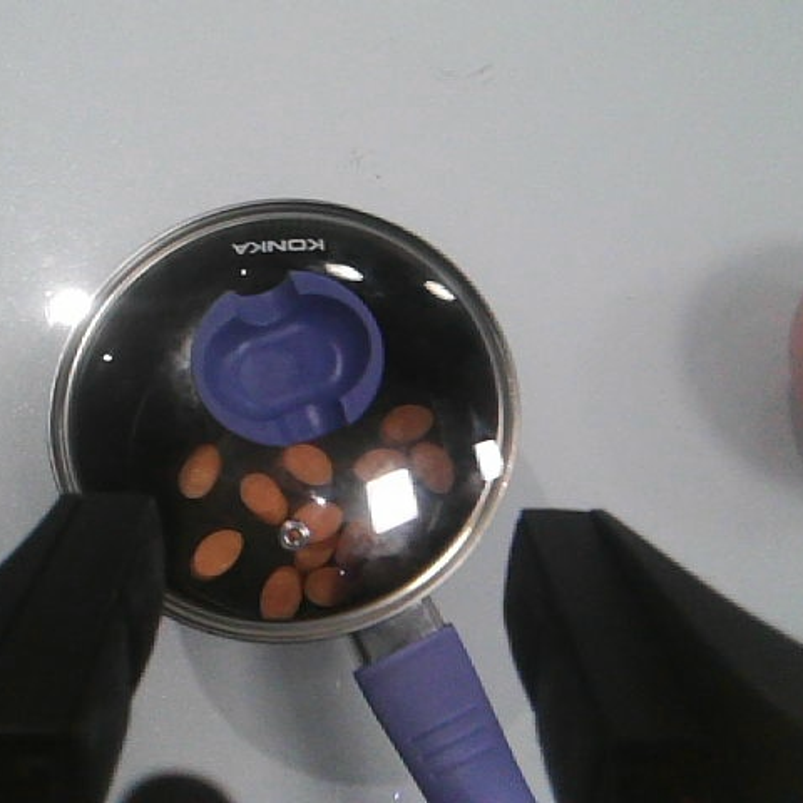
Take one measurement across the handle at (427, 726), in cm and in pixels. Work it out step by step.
Physical size ~ 3.5 cm
Edge pixels: (391, 743), (487, 698)
Size in the image = sqrt((487 - 391)**2 + (743 - 698)**2) = 106 px
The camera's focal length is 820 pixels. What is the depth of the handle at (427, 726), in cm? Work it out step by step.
Depth = focal length * physical size / size in the image = 820 * 3.5 / 106 = 27.1 cm
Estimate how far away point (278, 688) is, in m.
0.35
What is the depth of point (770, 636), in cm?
7.8
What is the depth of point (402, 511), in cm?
29.1
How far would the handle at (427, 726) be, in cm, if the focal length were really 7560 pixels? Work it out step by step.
Depth = focal length * physical size / size in the image = 7560 * 3.5 / 106 = 249.6 cm
